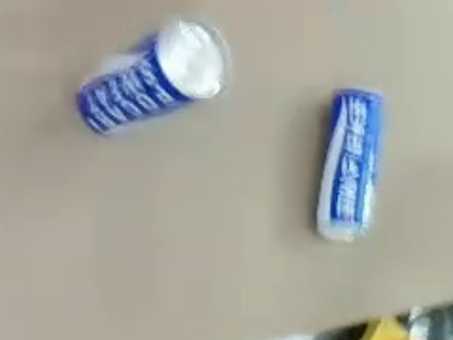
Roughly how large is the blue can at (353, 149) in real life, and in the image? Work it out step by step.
True span ~ 14.3 cm
Endpoints: (341, 241), (361, 89)
Span in the image = sqrt((361 - 341)**2 + (241 - 89)**2) = 153 px
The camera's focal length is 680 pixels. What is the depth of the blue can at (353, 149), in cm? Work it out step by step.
Depth = focal length * true span / span in the image = 680 * 14.3 / 153 = 63.6 cm
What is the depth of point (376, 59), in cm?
68.8
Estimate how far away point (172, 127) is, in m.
0.55
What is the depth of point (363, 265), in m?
0.68
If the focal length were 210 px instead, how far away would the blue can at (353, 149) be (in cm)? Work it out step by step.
Depth = focal length * true span / span in the image = 210 * 14.3 / 153 = 19.6 cm
